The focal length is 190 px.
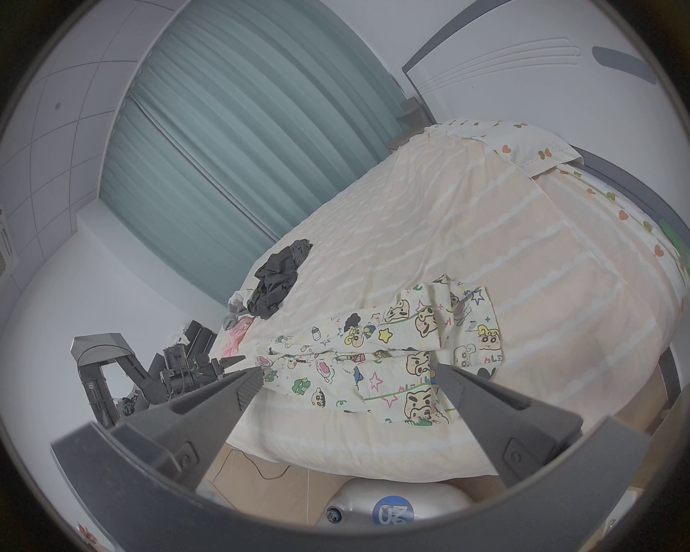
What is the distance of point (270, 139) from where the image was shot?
4.146ft

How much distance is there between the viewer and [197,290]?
7.574 feet

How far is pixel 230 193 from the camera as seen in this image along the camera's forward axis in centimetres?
153.4

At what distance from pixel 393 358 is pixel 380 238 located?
1.255ft

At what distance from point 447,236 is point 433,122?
1.184 m

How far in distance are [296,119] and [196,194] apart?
4.081 feet

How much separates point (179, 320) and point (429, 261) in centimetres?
299.0

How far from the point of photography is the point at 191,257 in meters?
1.976

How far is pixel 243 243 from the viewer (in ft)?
6.239

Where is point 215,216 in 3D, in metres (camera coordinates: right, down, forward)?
(-1.358, -0.630, 1.667)

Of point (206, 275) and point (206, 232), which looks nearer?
point (206, 232)

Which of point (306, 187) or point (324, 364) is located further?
point (306, 187)

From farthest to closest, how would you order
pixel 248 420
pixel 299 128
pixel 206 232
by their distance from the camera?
pixel 206 232
pixel 299 128
pixel 248 420

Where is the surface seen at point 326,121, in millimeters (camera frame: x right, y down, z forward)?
(-140, -1222, 1202)

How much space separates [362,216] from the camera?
2.496ft

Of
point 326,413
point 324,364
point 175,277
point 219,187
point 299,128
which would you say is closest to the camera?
point 326,413

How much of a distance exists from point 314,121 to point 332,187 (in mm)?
581

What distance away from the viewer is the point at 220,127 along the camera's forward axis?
3.707 ft

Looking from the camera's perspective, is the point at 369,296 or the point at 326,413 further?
the point at 369,296

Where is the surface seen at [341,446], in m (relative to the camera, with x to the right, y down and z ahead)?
(-0.005, 0.291, 0.248)

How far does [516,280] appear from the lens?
22.8cm

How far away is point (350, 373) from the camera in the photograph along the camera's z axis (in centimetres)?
29.0

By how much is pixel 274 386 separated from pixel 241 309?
501 mm
